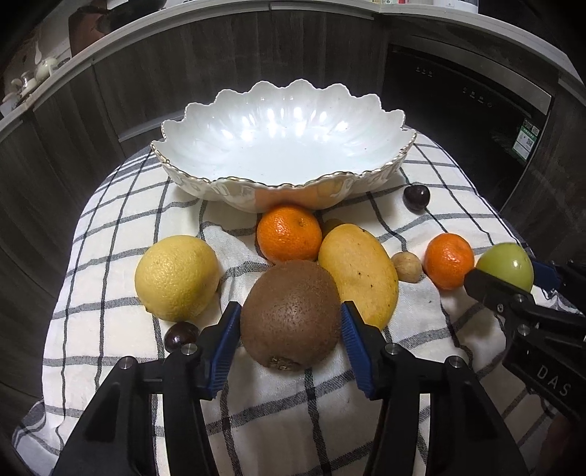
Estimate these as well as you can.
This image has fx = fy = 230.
Range to the mango near (360, 272)?
~13.1 cm

Range to pixel (129, 121)?
~54.3 cm

Range to the empty white bowl near (286, 147)?
~27.8 cm

Range to the checked cloth near (110, 256)?
~18.0 cm

Range to the kiwi near (290, 313)?
~9.9 cm

Range to pixel (108, 278)?
~16.5 cm

Not the pixel distance, the real one: how far is the empty white bowl near (286, 147) from the mango near (360, 272)?
~21.6 cm

